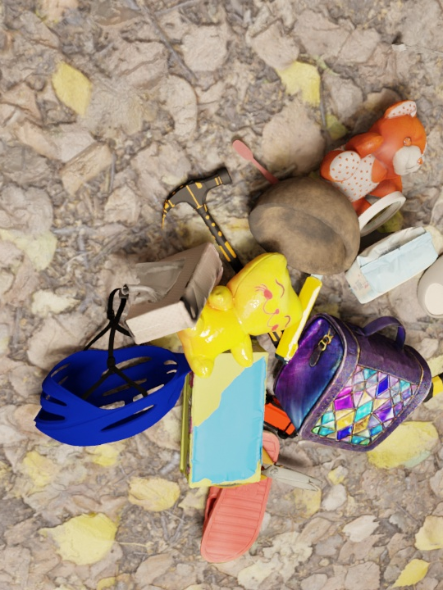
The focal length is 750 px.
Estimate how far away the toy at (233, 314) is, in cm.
108.6
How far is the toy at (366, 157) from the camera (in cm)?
109.0
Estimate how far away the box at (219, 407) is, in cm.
118.0
